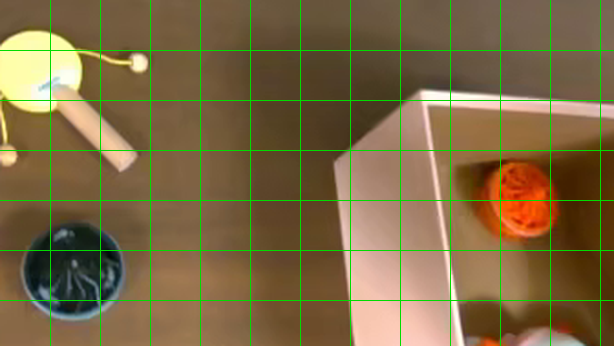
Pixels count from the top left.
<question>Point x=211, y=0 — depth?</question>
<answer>Around 41.2cm.</answer>
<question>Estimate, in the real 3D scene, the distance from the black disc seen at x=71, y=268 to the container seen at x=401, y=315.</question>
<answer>Around 17.4cm.</answer>
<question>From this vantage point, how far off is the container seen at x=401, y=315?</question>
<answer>Around 31.8cm.</answer>
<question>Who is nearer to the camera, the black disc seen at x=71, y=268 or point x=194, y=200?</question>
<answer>The black disc seen at x=71, y=268.</answer>
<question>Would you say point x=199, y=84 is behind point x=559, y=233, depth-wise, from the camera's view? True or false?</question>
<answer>False.</answer>
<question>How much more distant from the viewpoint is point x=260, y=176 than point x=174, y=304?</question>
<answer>Around 4.9cm.</answer>
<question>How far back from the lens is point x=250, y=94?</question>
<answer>Around 39.8cm.</answer>
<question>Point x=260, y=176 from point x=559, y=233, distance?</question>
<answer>Around 22.8cm.</answer>
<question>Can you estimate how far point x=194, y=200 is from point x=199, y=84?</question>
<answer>Around 7.9cm.</answer>
